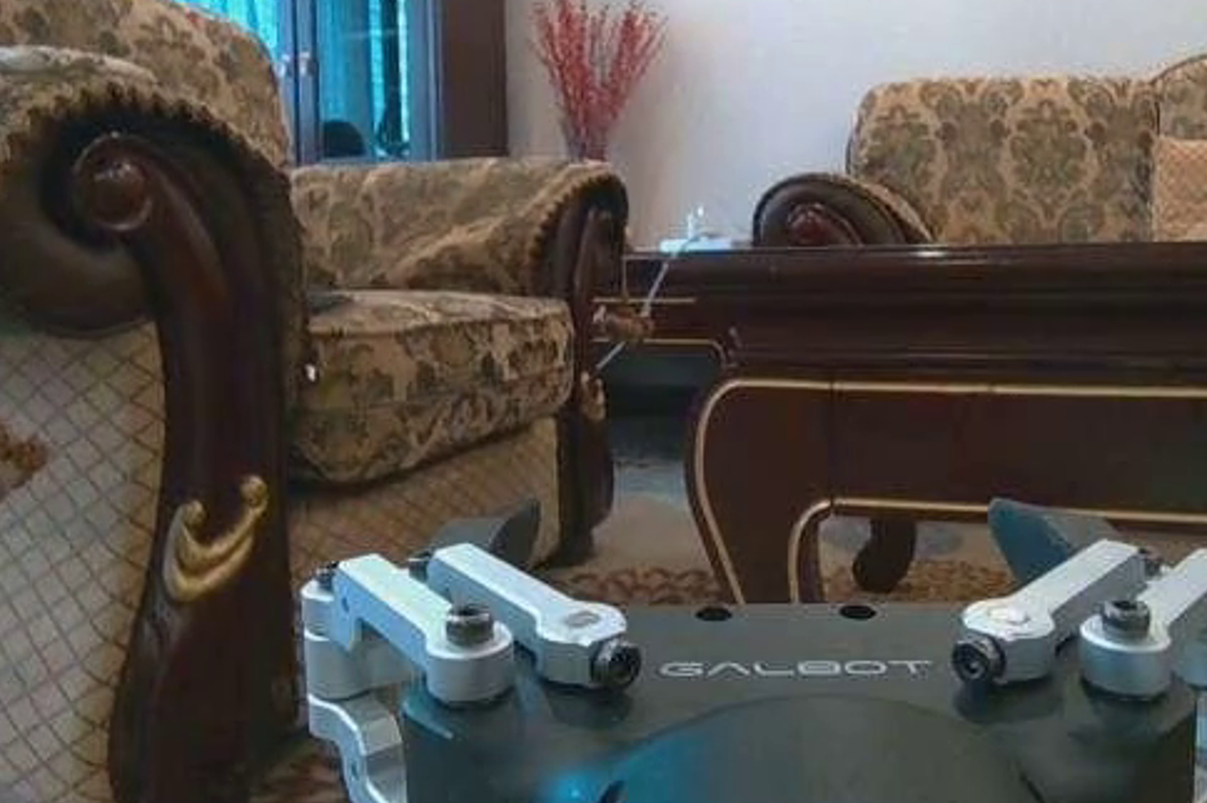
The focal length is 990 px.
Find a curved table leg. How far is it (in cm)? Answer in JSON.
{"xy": [761, 445], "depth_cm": 77.8}
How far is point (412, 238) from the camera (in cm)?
154.2
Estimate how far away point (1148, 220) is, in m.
2.298
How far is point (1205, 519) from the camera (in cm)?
69.3
